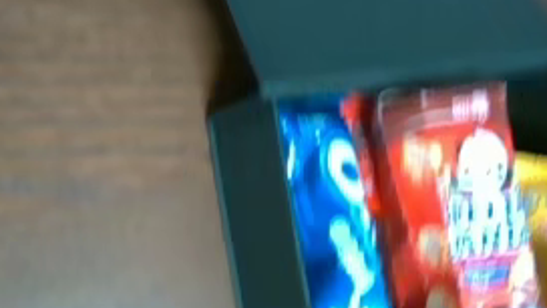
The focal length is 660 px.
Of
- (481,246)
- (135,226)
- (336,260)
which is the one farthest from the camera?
(135,226)

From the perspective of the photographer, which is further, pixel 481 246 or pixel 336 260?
pixel 481 246

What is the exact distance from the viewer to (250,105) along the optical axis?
305mm

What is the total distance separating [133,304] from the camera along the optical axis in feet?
1.10

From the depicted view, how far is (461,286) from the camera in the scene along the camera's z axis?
30.6 centimetres

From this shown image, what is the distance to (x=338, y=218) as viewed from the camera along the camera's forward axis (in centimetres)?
29.1

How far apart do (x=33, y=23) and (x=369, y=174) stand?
0.18 metres

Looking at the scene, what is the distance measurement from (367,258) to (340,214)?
2.2 centimetres

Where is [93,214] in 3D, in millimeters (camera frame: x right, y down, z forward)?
(-89, 29, 330)

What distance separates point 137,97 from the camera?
343 mm

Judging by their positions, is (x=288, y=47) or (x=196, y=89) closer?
(x=288, y=47)

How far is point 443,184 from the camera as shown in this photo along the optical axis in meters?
0.31

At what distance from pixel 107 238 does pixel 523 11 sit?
0.857ft

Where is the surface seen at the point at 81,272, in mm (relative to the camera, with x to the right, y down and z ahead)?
(-93, 57, 326)

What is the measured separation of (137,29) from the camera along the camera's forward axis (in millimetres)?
345

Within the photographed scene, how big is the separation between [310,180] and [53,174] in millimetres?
128

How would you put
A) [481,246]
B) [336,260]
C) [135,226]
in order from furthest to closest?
[135,226] > [481,246] > [336,260]

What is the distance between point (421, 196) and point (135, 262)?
0.15 m

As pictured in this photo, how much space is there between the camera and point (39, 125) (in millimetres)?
322

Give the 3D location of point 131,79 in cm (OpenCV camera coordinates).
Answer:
(-7.4, -3.9, 34.2)

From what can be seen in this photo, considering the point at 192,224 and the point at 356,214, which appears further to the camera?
the point at 192,224

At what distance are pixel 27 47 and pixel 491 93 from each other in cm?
23.2

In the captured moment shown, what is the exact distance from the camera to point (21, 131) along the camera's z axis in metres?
0.32
